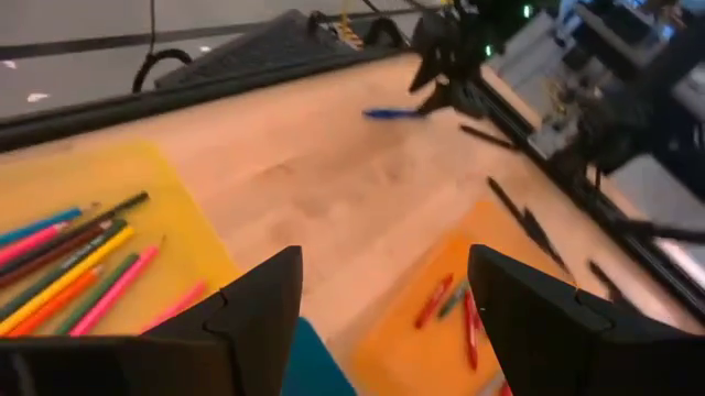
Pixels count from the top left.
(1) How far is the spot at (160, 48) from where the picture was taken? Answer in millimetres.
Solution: Roughly 1618 mm.
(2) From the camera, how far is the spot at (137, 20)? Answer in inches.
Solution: Roughly 65.1 in.
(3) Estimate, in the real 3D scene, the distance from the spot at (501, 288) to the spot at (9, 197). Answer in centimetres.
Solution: Roughly 37.1 cm.
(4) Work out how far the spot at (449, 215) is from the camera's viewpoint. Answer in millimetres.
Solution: Roughly 493 mm.
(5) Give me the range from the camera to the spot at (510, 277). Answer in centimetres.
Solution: Roughly 8.3 cm.
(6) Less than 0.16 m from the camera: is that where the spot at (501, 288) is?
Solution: Yes.
